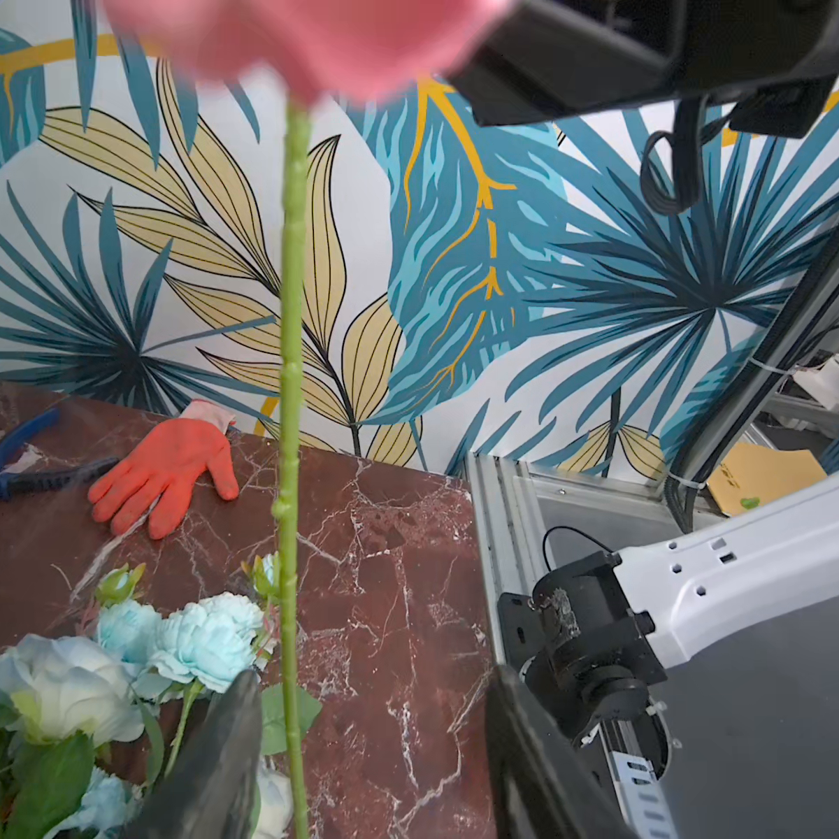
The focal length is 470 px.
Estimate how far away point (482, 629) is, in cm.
47.0
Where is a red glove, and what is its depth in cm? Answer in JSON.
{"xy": [185, 447], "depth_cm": 55.8}
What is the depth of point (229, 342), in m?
0.601
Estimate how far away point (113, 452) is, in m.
0.547
